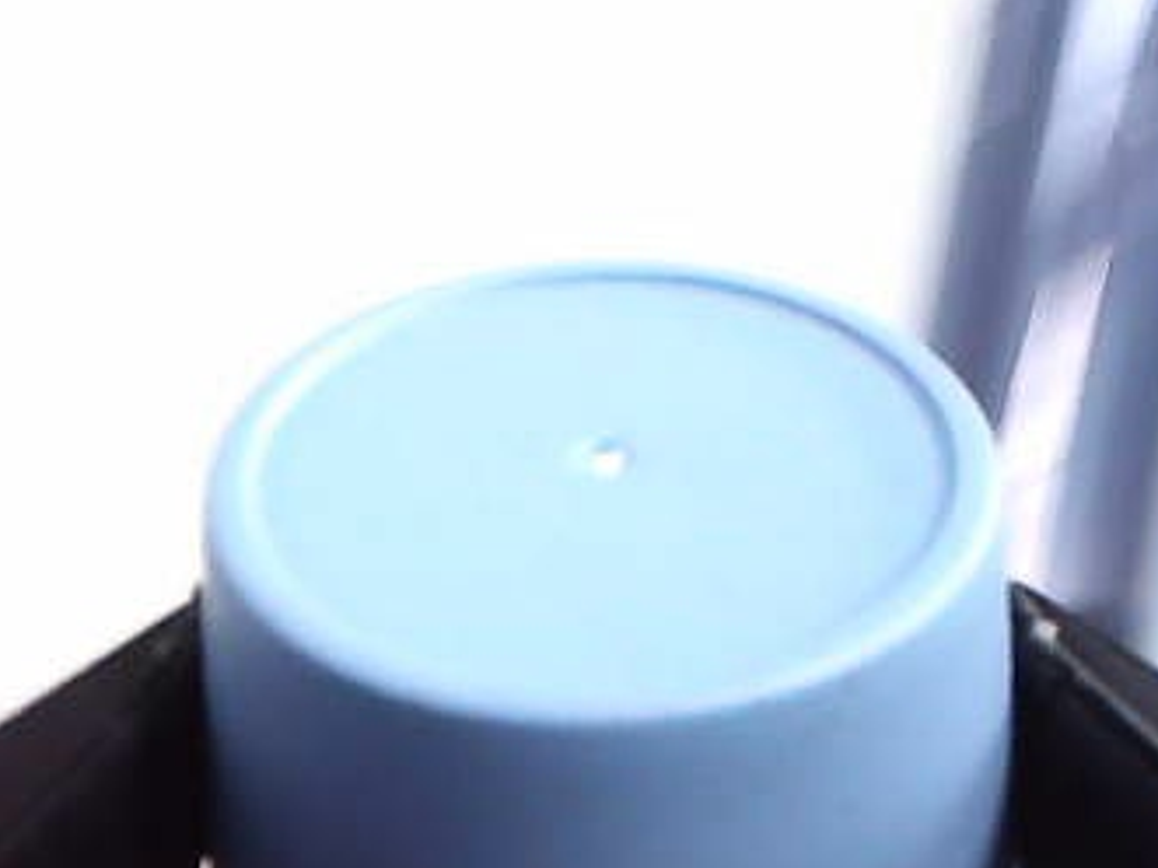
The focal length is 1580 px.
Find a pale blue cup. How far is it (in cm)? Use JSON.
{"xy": [613, 673], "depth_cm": 9.4}
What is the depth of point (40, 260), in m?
0.70
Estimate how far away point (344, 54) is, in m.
0.79
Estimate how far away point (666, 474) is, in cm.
10.8
